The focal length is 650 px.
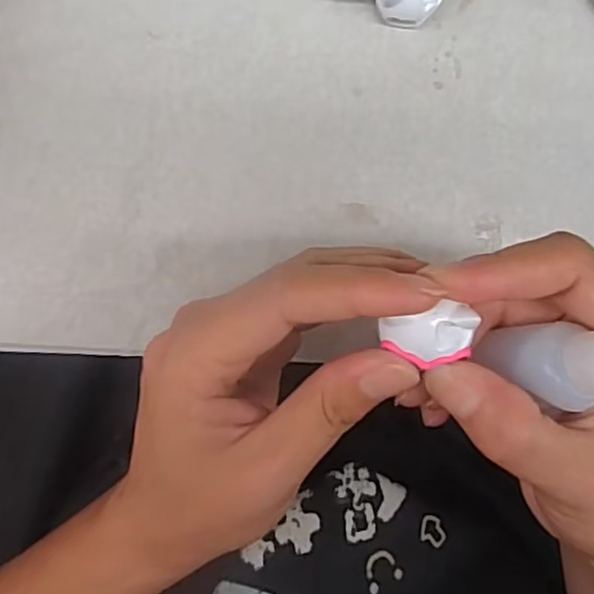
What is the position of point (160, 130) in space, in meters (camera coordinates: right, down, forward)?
(-0.053, -0.066, 0.249)

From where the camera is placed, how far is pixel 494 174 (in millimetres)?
254

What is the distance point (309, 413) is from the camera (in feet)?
0.589

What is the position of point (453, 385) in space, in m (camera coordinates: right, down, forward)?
(0.042, 0.023, 0.172)

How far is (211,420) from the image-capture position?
180mm

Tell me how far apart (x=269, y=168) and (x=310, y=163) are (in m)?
0.016

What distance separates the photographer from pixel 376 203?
0.256 m

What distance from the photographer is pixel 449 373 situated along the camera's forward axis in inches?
6.76

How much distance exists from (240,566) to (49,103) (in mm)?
187

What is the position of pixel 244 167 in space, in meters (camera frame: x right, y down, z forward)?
(-0.020, -0.052, 0.252)

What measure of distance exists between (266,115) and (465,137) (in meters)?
0.080

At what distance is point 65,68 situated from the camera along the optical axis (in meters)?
0.245

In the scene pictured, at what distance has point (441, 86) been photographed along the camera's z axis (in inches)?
9.80

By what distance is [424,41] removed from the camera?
0.247 meters

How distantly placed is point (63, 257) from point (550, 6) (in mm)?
218

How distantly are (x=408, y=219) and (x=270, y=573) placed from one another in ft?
0.466

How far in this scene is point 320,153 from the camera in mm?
253
